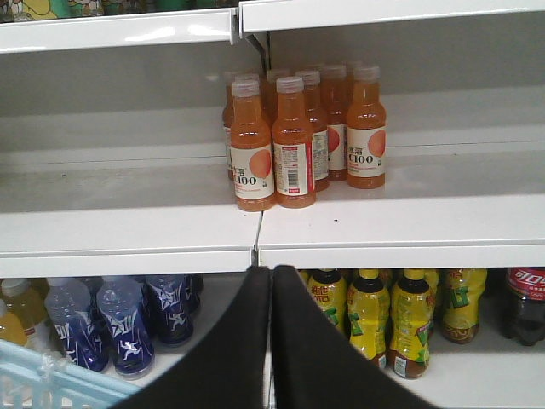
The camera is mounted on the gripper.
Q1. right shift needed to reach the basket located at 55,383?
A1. No.

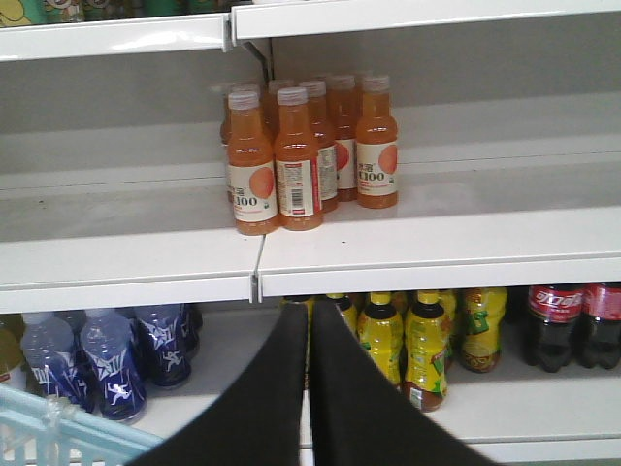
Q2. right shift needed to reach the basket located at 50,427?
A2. No.

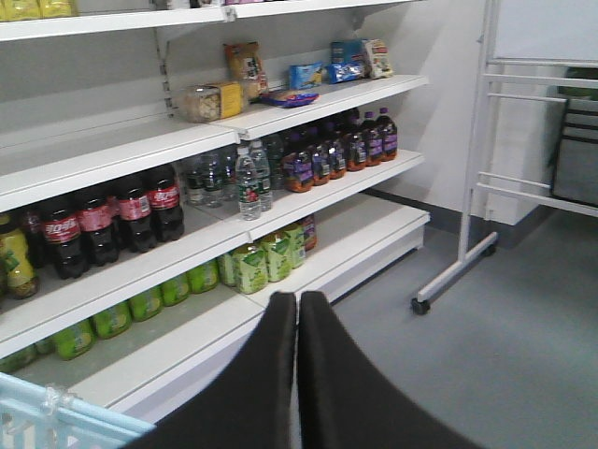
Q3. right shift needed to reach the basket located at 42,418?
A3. No.

